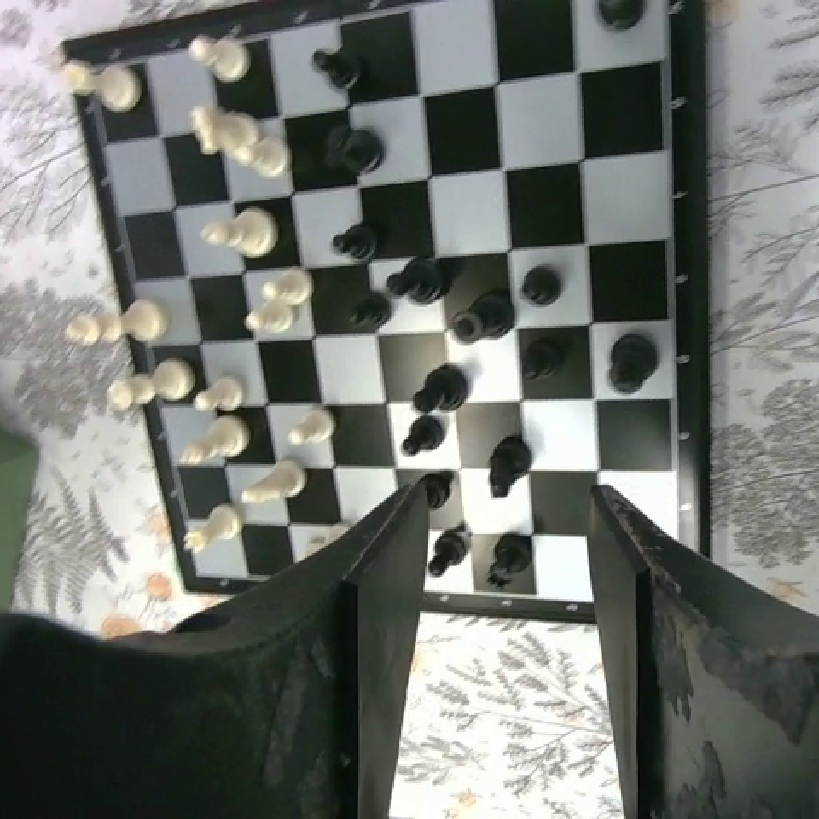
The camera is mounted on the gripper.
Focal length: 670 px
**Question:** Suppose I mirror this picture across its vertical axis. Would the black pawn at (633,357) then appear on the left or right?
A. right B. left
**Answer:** B.

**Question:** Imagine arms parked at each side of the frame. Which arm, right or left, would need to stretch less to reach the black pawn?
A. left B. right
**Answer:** B.

